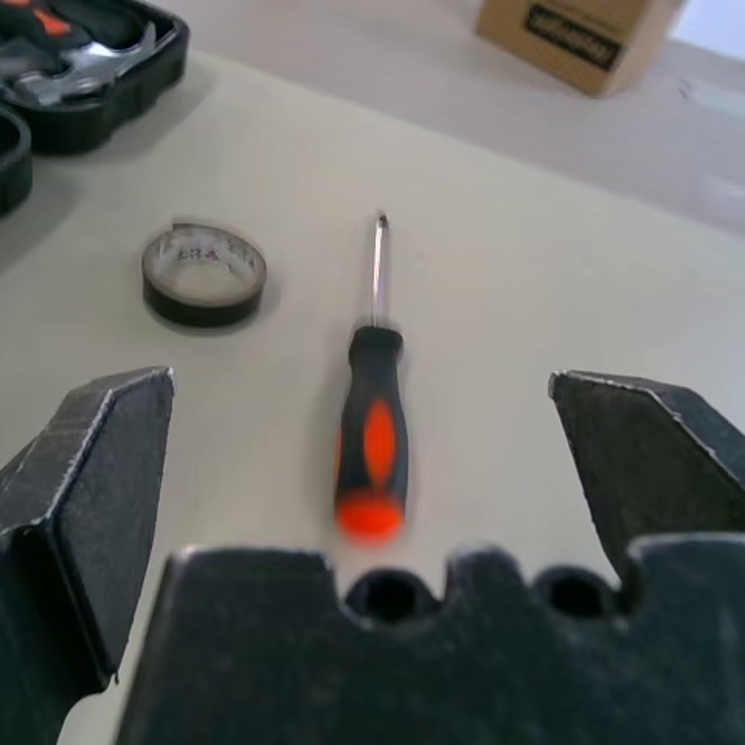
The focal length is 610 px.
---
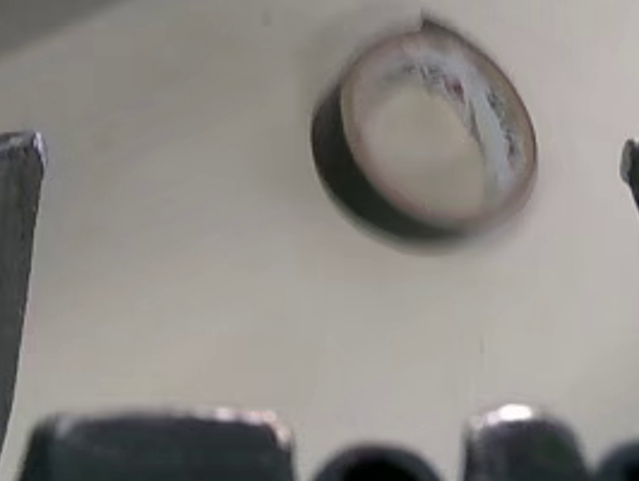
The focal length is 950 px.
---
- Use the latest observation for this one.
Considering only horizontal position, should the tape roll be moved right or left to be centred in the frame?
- Left.
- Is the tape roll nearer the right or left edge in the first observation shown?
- Left.
